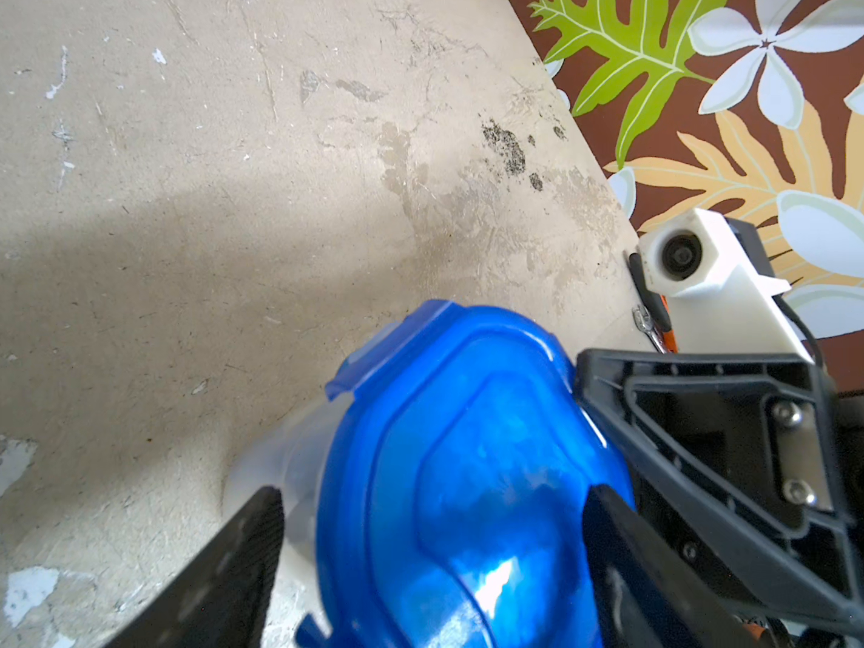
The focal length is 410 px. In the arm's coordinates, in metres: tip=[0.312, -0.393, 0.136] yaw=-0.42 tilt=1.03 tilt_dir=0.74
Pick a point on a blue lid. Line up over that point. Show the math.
Blue lid: at (414, 540)
Spot straight below the gripper: (438, 510)
Error right in the picture ≈ -0.014 m
Error up in the picture ≈ -0.004 m
Picture right, in the arm's axes = (cos(yaw), sin(yaw)) = (cos(-0.42), sin(-0.42)) = (0.913, -0.408)
Picture up, in the arm's axes = (-sin(yaw), cos(yaw)) = (0.408, 0.913)
Move = error right * picture right + error up * picture up = -0.014 * (0.913, -0.408) + (-0.004) * (0.408, 0.913) = (-0.014, 0.002) m
New position = tip + move = (0.312, -0.393) + (-0.014, 0.002) = (0.298, -0.391) m
Distance to move = sqrt((-0.014)^2 + 0.002^2) = 0.014 m
Lined up before the move (within 0.02 m)? 0.014 < 0.02, so yes
